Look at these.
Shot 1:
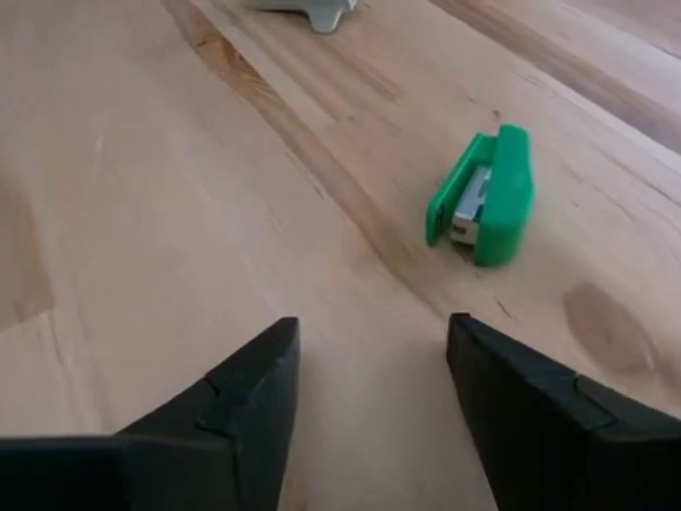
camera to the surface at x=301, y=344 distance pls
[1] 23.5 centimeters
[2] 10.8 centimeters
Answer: 2
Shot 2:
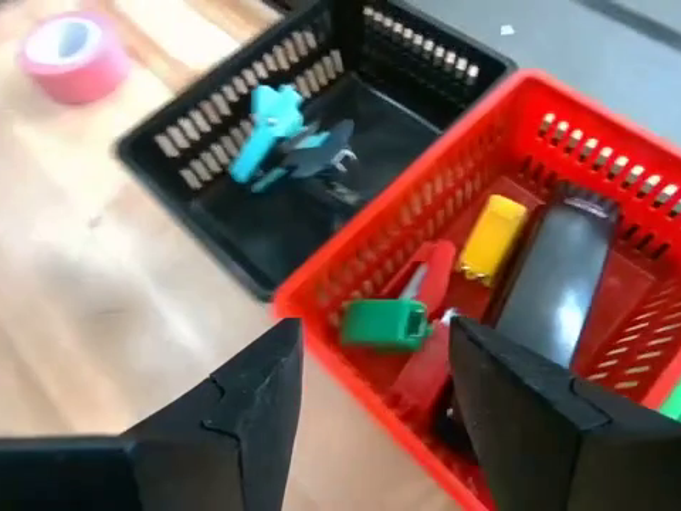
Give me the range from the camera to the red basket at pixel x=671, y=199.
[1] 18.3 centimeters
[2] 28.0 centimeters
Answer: 1
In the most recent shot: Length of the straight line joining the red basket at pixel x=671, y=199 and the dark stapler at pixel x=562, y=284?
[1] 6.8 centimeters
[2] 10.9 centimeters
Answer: 1
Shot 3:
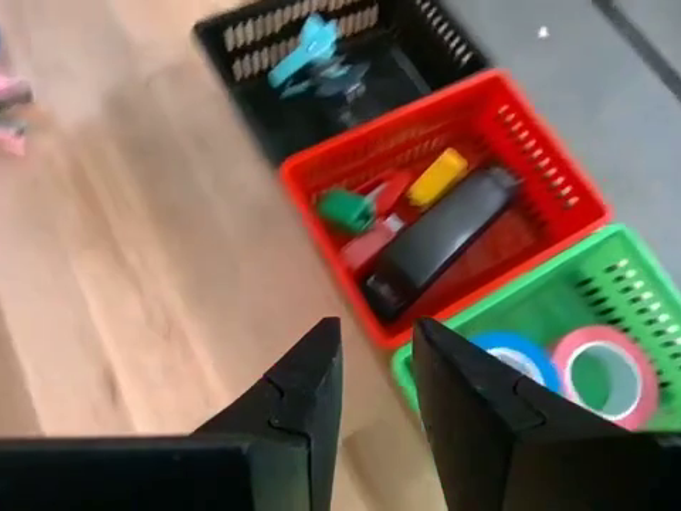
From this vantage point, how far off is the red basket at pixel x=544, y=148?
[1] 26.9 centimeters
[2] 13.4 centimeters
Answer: 1
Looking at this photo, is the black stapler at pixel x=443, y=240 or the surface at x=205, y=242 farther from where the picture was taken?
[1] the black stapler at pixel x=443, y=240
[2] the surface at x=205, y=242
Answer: 2
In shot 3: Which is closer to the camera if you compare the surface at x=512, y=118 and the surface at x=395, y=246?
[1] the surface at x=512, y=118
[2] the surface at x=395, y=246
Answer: 2
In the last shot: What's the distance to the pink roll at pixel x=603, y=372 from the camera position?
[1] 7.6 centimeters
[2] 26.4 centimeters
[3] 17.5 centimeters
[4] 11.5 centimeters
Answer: 2
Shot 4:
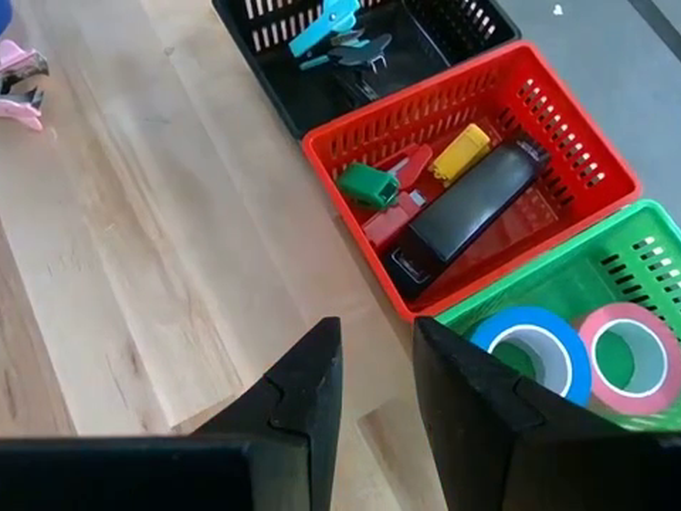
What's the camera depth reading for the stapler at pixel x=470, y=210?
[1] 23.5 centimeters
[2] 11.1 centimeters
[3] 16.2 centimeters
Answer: 1
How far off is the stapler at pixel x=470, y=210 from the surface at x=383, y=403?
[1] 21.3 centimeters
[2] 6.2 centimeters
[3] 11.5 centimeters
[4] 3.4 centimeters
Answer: 3
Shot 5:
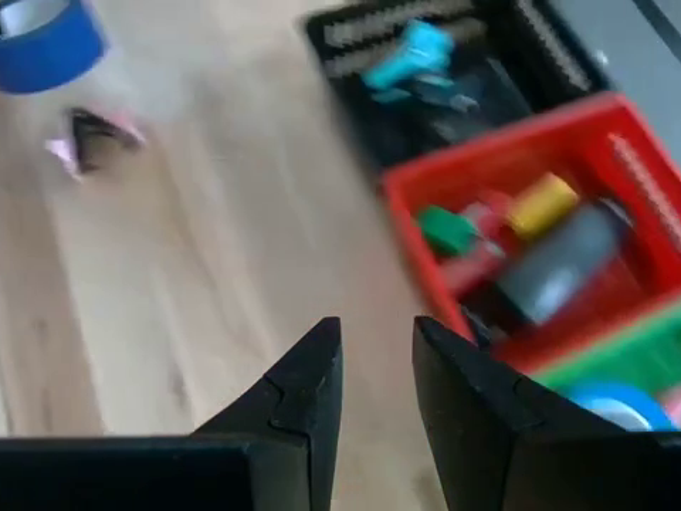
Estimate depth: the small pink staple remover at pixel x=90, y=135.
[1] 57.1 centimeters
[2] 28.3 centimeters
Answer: 2
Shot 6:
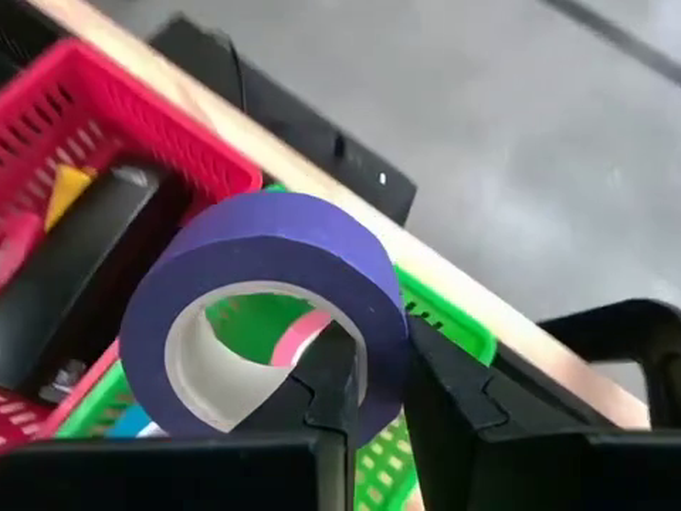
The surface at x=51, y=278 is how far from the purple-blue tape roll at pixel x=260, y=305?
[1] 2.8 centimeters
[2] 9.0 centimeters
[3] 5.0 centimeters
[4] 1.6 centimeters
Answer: 2
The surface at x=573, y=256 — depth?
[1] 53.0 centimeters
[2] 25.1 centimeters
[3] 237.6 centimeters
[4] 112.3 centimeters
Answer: 4
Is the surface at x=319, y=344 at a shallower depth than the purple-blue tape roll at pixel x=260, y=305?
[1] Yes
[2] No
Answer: 1
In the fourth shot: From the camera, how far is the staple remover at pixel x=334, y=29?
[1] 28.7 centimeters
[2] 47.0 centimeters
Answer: 1
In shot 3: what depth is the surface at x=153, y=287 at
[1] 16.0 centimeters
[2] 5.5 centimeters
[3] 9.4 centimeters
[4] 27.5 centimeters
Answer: 4
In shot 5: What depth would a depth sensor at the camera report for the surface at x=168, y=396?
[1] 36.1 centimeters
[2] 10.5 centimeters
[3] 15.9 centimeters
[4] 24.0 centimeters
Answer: 4
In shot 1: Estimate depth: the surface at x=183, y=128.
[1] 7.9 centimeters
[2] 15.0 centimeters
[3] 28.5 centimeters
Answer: 2
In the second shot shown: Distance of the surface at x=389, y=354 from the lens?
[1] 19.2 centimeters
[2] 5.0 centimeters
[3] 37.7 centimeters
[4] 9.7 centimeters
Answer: 1
